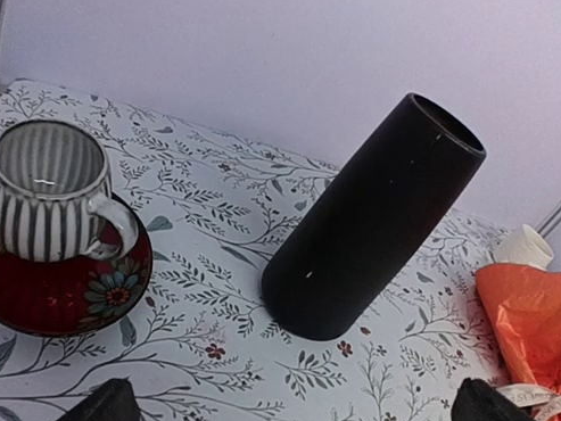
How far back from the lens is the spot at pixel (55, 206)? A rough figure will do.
21cm

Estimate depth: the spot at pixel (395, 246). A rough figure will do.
27cm

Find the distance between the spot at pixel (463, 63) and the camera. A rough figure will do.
52cm

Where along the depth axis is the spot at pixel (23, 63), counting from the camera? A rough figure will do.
40cm

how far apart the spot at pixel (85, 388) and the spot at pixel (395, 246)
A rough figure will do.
23cm

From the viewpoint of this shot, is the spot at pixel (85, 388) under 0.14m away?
no

